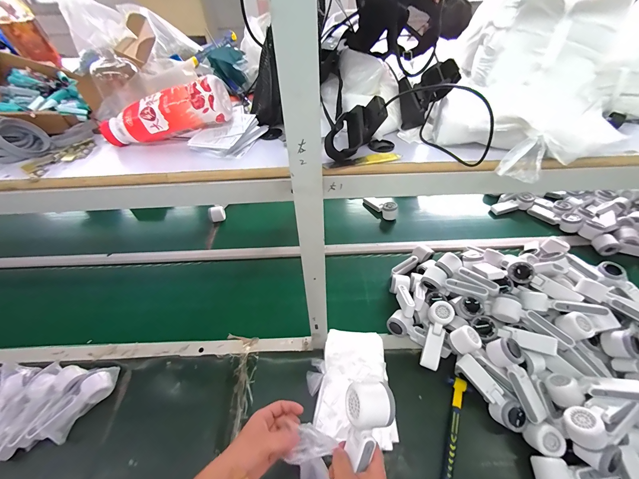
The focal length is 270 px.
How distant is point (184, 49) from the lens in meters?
0.690

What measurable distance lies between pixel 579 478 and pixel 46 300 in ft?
5.141

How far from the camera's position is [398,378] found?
0.682m

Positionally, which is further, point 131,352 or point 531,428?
point 131,352

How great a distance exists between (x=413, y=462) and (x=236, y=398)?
0.422 m

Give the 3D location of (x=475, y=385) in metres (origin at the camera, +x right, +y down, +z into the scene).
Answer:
(0.356, 0.334, 0.628)

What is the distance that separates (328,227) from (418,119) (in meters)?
0.771

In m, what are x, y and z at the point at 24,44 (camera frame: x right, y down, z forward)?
(-0.768, -0.507, 0.715)

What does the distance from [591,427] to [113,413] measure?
1.034m

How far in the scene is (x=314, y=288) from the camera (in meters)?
0.525

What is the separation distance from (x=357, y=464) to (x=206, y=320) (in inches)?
29.20

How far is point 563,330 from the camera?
636 millimetres

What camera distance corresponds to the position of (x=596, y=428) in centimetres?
51.4

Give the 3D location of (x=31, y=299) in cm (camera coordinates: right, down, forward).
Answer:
(-103.8, 21.6, 99.1)

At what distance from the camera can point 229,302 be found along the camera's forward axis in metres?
1.001

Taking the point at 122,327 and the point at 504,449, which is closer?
the point at 504,449

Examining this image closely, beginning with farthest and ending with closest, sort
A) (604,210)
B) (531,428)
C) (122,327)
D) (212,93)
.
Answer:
(604,210), (122,327), (531,428), (212,93)

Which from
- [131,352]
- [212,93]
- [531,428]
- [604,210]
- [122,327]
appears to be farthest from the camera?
[604,210]

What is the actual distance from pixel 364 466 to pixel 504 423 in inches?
16.08

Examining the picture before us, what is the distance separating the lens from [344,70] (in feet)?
1.504

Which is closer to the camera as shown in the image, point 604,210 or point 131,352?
point 131,352

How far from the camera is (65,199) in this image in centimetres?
42.0

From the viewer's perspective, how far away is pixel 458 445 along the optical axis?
0.593m
